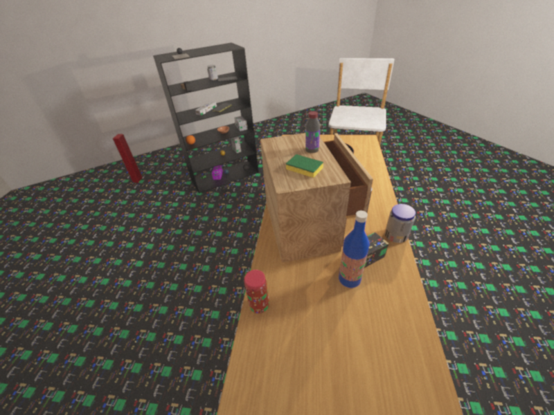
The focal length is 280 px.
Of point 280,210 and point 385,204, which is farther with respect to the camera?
point 385,204

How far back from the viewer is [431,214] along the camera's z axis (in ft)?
6.811

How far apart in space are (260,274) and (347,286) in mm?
318

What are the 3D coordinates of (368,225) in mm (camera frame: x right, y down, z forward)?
(382, 73, 1177)

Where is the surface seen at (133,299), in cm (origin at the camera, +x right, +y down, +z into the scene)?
(-84.4, 54.1, 167.0)

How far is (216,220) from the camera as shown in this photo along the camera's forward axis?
2.157 meters

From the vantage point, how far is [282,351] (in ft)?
2.657

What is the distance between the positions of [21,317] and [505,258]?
2894 millimetres

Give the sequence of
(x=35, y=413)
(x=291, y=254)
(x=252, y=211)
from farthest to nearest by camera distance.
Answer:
(x=252, y=211) → (x=35, y=413) → (x=291, y=254)

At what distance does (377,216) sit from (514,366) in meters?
0.950

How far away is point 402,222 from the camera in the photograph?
3.349ft

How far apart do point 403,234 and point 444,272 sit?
877 millimetres

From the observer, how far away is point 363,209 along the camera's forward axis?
0.976 metres

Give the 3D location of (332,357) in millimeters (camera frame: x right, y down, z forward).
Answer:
(156, 420, 790)

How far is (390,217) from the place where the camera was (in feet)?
3.447

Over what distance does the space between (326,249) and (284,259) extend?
6.25 inches

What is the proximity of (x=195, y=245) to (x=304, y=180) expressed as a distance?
1314 millimetres

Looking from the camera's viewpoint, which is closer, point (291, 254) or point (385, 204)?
point (291, 254)

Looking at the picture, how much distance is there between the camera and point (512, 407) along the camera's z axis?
3.865ft

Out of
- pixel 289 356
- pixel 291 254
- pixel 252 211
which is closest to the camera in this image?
pixel 289 356

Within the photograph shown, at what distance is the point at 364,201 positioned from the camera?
953mm

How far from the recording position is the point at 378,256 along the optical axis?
101.4 centimetres
